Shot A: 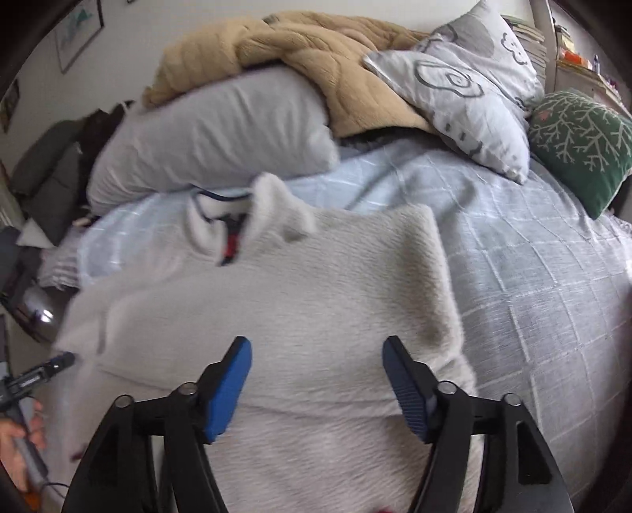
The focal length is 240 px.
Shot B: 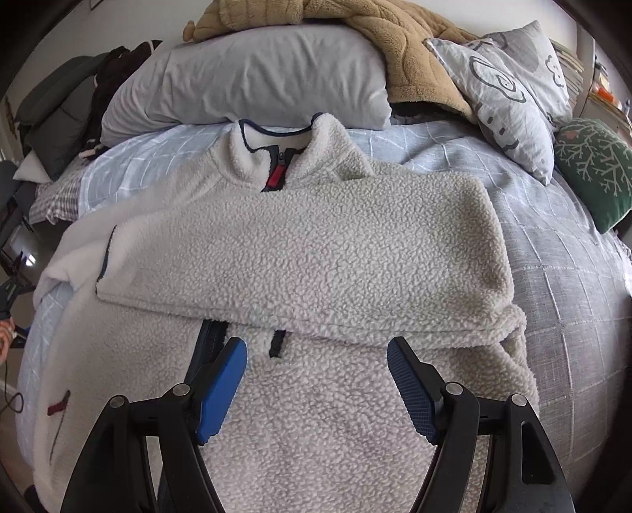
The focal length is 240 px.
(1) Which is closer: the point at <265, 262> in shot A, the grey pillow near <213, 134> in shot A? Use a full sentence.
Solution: Measured from the camera, the closer of the point at <265, 262> in shot A and the grey pillow near <213, 134> in shot A is the point at <265, 262> in shot A.
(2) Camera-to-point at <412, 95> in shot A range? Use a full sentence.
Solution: The distance between the camera and the point at <412, 95> in shot A comes out to 31.5 cm.
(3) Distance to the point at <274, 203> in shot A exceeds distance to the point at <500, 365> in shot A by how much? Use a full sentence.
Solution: Along the optical axis, the point at <274, 203> in shot A is offset behind the point at <500, 365> in shot A by 16.0 cm.
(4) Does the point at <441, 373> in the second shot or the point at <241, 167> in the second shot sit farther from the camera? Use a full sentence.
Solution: Ranking the point at <441, 373> in the second shot and the point at <241, 167> in the second shot by depth, the farther comes out as the point at <241, 167> in the second shot.
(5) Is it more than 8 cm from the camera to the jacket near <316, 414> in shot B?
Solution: Yes
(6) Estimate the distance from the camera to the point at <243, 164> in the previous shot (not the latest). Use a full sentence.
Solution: The distance from the camera to the point at <243, 164> in the previous shot (not the latest) is 37.6 cm.
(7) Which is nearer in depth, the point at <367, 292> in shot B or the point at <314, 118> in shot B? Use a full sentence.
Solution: Between the point at <314, 118> in shot B and the point at <367, 292> in shot B, the nearer to the camera turns out to be the point at <367, 292> in shot B.
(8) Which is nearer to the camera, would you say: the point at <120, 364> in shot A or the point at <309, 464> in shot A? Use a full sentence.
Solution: Between the point at <120, 364> in shot A and the point at <309, 464> in shot A, the lens is nearest to the point at <309, 464> in shot A.
